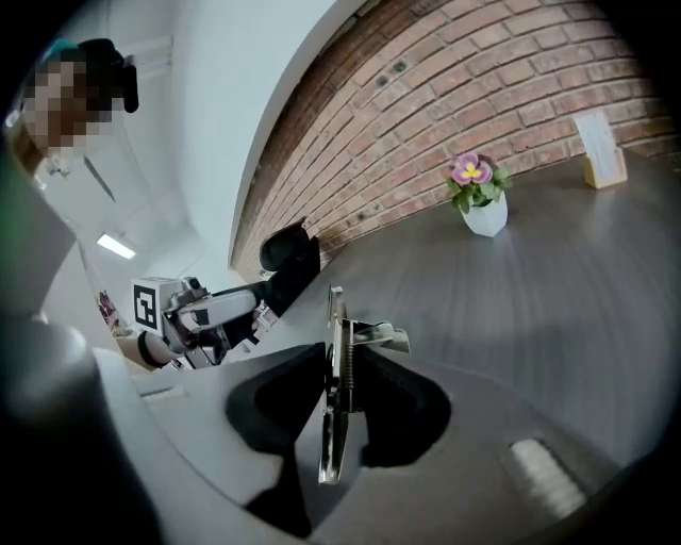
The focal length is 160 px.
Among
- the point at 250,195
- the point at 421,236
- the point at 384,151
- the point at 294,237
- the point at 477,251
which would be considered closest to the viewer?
the point at 477,251

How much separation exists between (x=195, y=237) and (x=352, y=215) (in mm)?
4280

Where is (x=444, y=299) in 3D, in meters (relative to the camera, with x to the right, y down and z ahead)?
(0.155, 0.047, 0.218)

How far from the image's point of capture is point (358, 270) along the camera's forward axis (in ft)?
1.63

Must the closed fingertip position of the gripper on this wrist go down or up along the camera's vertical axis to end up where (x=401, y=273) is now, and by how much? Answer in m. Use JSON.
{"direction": "up", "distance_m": 0.043}

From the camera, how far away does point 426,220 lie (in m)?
0.46

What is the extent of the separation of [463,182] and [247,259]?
8.374ft

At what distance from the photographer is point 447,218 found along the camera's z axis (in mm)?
389

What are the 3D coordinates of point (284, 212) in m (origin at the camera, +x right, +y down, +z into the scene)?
(-0.367, -0.367, 0.993)

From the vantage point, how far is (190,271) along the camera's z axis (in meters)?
2.94

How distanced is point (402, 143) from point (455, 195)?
1.077 ft

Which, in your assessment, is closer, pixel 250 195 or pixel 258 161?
pixel 258 161

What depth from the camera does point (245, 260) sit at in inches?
90.73

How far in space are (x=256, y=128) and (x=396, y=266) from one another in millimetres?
755

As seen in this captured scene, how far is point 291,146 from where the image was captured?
2.079 ft

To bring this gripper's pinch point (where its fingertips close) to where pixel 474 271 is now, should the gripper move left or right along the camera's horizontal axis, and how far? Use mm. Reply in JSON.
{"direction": "right", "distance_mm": 217}

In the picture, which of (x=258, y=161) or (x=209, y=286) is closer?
(x=258, y=161)

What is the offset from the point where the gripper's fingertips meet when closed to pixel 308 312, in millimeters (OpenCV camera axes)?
(-94, 82, 376)

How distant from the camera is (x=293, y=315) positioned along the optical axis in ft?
1.75

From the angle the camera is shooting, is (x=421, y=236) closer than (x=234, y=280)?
Yes

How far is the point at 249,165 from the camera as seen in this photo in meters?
0.72

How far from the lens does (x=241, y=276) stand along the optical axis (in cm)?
349.5

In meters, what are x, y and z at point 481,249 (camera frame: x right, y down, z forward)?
(0.248, -0.033, 0.233)

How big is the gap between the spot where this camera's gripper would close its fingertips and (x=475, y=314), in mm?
186

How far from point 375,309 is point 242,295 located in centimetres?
23.2

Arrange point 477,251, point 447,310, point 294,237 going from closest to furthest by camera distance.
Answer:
point 447,310
point 477,251
point 294,237

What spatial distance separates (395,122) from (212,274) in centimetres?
432.2
